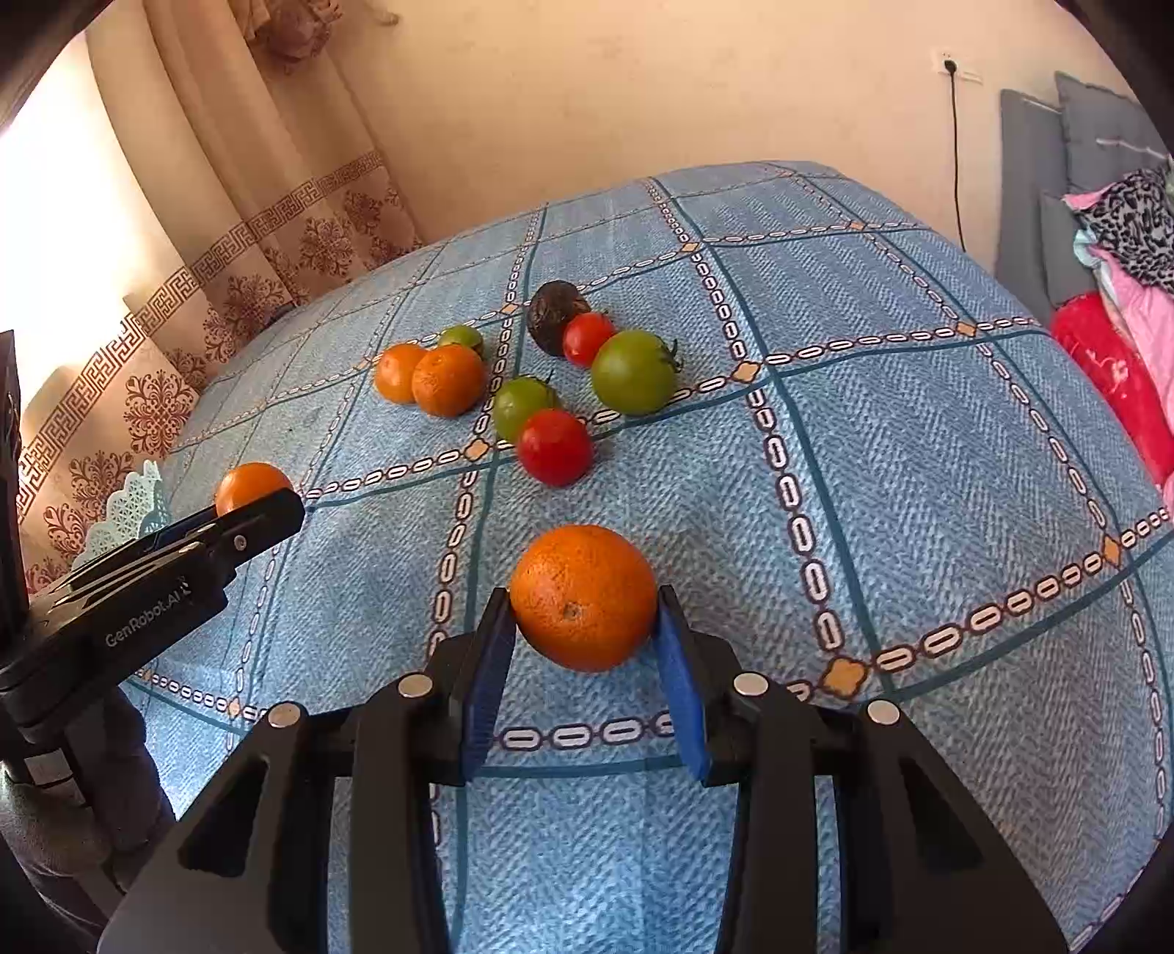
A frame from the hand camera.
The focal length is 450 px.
the depth move for the dark avocado to reach the rough-skinned orange fruit @ (580, 588), relative to the camera, is closer
the on-screen vertical direction for getting the dark avocado to the rough-skinned orange fruit @ (580, 588) is down
